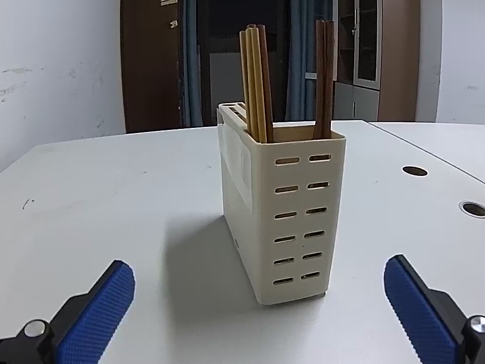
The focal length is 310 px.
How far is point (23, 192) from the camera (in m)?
0.523
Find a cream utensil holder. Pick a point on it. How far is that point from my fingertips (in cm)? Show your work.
Where the fingertips would meet: pixel (261, 258), depth ≈ 13.1 cm
Cream utensil holder: pixel (280, 188), depth ≈ 24.0 cm
Forward = object depth - fingertip depth = 24.0 - 13.1 = 10.9 cm
Right of the fingertips ≈ 1.5 cm
Down from the fingertips ≈ -2.7 cm
Total distance = √(forward² + right² + down²) = √(10.9² + 1.5² + (-2.7)²) = 11.3 cm
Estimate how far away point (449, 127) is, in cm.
109.2
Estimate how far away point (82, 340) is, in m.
0.065
